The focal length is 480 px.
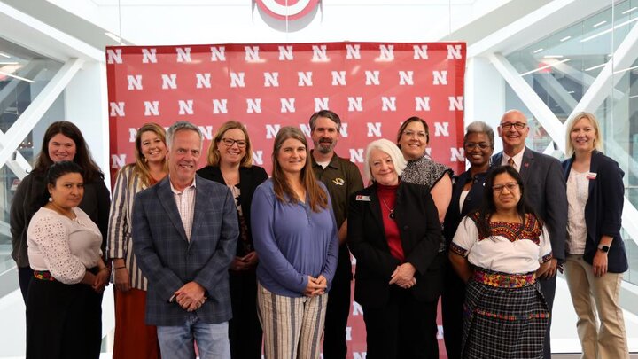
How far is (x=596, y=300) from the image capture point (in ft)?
11.4

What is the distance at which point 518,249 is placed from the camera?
2854mm

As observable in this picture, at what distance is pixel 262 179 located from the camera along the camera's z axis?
3219 millimetres

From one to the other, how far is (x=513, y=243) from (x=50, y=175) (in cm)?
278

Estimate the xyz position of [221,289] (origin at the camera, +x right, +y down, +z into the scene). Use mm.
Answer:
(-519, 583, 2570)

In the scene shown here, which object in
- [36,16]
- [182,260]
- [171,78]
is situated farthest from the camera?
[36,16]

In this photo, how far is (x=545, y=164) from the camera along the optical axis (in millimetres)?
3221

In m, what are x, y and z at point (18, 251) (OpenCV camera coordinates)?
(-2.00, 0.48, 3.23)

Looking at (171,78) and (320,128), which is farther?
(171,78)

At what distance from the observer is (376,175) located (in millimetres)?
2898

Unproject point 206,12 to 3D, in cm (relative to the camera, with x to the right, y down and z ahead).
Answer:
(-108, -160, 465)

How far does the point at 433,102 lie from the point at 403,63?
0.42 m

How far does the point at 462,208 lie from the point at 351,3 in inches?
97.5

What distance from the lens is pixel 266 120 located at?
4.12m

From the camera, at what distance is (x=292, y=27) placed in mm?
4641

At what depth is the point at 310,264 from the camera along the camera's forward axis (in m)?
2.70

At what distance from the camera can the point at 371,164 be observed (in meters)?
2.92

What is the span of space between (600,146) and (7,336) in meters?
6.91

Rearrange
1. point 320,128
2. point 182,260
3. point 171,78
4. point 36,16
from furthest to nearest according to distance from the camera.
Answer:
point 36,16
point 171,78
point 320,128
point 182,260

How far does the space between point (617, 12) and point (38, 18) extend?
6.04m

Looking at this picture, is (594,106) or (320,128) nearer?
(320,128)

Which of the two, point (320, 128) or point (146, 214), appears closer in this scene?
point (146, 214)

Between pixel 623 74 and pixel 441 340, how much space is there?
3505mm
